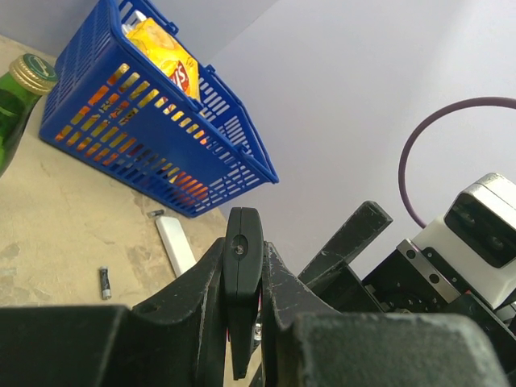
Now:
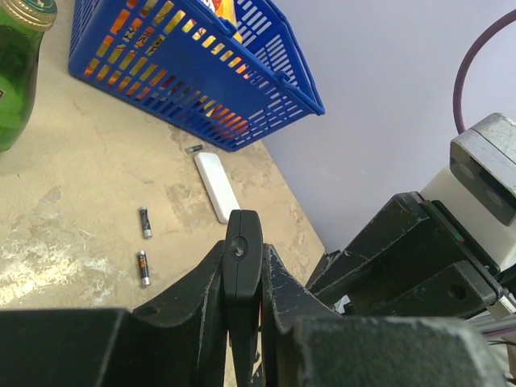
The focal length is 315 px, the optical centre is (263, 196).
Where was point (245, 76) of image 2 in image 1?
[208, 147]
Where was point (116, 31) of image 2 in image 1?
[93, 103]
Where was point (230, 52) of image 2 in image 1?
[196, 126]
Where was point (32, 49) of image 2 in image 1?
[25, 110]
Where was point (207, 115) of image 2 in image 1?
[170, 182]
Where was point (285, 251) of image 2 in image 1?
hidden
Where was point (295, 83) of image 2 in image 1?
[252, 155]
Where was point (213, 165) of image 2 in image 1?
[174, 229]
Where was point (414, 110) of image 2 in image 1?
[356, 180]
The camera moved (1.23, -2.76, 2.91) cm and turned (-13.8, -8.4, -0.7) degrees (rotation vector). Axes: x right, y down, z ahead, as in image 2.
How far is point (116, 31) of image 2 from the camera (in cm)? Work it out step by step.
Match in image 1: (93, 103)
Lens distortion: small
With the camera's turn undone = (93, 103) rotated by (13.8, 8.4, 0.7) degrees = (136, 20)
Shift in x = 136 - 116 = 20 px
Pixels from centre = 136 - 263 = -127 px
Depth = (focal length * move right - pixels from centre * move ahead) / shift = (315 * 1.23 - (-127) * 2.91) / 20 = (387.45 - (-369.57)) / 20 = 757.02 / 20 = 37.9 cm
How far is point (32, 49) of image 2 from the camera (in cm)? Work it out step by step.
Match in image 1: (25, 110)
Lens distortion: small
With the camera's turn undone = (25, 110) rotated by (13.8, 8.4, 0.7) degrees = (74, 31)
Shift in x = 74 - 32 = 42 px
Pixels from centre = 74 - 263 = -189 px
Depth = (focal length * move right - pixels from centre * move ahead) / shift = (315 * 1.23 - (-189) * 2.91) / 42 = (387.45 - (-549.99)) / 42 = 937.44 / 42 = 22.3 cm
